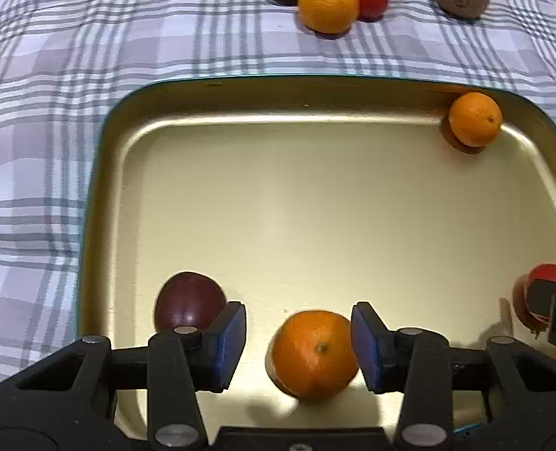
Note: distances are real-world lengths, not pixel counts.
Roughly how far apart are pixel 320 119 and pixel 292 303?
0.408 ft

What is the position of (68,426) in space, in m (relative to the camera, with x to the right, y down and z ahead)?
(-0.036, 0.034, 0.059)

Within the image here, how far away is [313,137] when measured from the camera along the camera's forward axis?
0.870 feet

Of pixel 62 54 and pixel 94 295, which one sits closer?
pixel 94 295

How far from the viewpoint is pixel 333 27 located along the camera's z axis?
0.272 meters

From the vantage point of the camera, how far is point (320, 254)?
0.234 m

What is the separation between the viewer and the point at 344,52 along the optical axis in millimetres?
275

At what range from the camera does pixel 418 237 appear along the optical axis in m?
0.243

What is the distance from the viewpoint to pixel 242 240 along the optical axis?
0.768 ft

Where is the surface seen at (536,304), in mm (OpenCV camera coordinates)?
(126, 40, 176)

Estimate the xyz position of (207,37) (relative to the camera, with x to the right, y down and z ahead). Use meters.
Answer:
(-0.052, -0.134, 0.276)

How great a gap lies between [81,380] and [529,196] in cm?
29.1

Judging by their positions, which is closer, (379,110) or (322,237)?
(322,237)

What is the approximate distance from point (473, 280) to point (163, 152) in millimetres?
205

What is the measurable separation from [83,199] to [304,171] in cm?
13.7

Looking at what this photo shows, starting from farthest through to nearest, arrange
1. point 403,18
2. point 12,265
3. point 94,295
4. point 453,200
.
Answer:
point 403,18, point 453,200, point 12,265, point 94,295

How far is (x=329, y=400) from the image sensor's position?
0.659ft

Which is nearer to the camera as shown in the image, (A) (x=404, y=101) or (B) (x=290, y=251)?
(B) (x=290, y=251)

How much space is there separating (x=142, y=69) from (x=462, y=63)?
0.237 m

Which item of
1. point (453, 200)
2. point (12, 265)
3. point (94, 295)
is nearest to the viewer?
point (94, 295)

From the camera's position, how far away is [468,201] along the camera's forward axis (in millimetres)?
256

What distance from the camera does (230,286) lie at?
222 mm

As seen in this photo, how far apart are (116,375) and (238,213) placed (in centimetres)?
15.5
